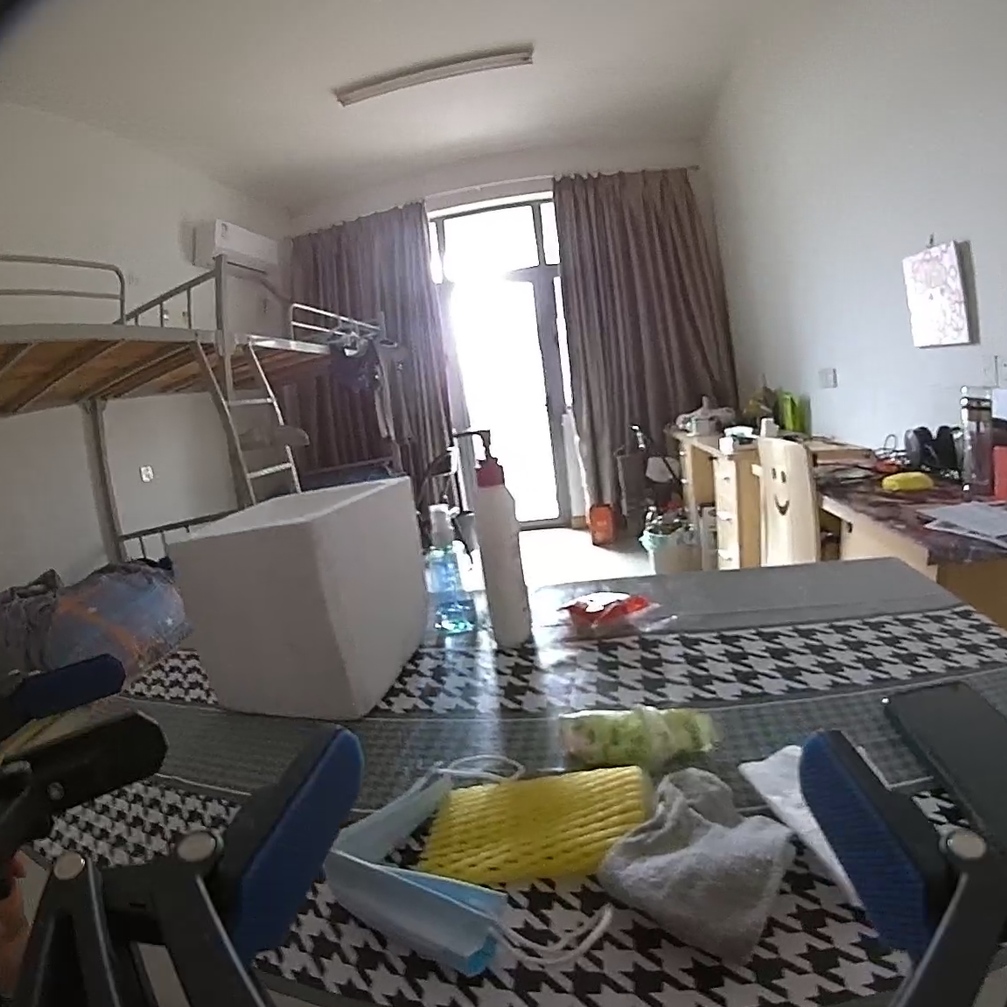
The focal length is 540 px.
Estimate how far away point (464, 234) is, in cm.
350.0
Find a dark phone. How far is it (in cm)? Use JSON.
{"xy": [984, 771], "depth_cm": 22.7}
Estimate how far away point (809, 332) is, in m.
2.156
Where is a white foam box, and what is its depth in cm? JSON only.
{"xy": [308, 596], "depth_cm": 35.1}
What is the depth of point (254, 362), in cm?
187.6
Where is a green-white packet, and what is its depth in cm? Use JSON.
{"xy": [634, 736], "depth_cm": 31.3}
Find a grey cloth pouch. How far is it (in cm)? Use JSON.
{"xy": [691, 867], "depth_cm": 19.5}
